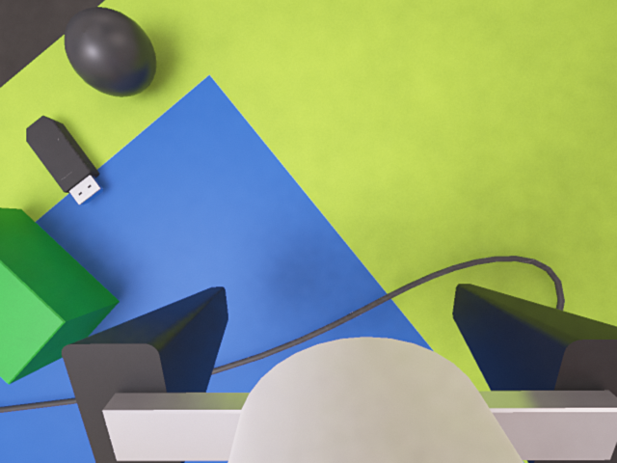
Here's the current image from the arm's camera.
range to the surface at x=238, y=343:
169 millimeters.
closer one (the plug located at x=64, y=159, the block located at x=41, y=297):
The block.
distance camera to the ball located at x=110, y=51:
136 millimeters.
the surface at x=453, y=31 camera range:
164 millimeters.
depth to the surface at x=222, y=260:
169 millimeters.
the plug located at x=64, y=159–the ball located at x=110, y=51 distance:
64 millimeters.
